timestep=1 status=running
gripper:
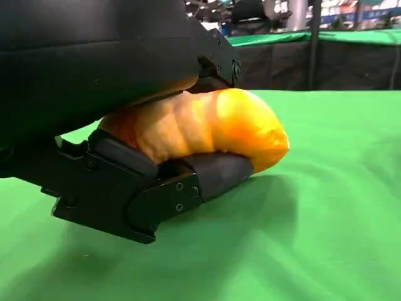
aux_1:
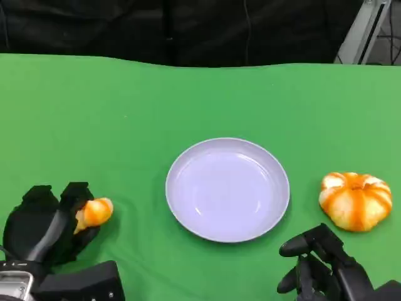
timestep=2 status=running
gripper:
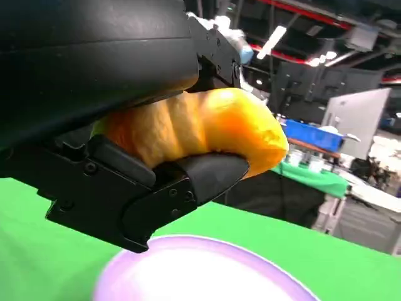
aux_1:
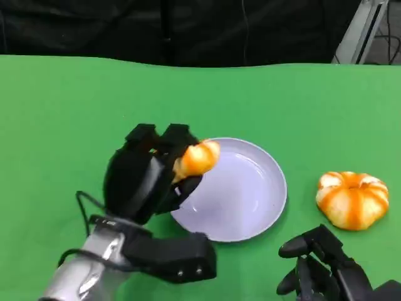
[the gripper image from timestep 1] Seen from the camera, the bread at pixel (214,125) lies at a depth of 10.5 cm.
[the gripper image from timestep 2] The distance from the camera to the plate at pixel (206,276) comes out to 24.4 cm.
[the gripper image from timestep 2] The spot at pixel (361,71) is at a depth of 199.1 cm.
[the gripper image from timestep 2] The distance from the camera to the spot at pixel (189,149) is 11.2 cm.
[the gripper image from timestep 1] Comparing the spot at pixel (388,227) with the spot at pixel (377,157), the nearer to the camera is the spot at pixel (388,227).
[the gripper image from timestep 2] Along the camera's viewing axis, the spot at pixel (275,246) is 38.3 cm out.
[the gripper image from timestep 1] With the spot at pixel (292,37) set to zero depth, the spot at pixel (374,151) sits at -64.7 cm.
